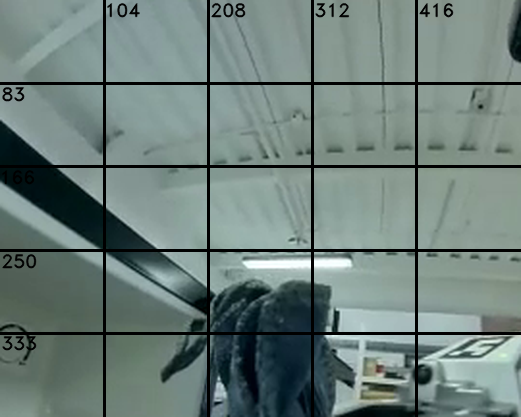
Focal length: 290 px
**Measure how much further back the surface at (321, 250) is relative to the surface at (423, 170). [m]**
1.45 metres.

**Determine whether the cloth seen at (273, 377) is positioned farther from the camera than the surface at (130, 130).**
No.

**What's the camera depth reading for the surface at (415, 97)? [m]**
1.73 metres.

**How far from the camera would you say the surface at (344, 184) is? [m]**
2.48 metres.

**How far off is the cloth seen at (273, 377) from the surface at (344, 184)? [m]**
2.51 metres.

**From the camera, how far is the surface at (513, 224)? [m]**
2.24 metres.

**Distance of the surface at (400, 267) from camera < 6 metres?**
Yes.

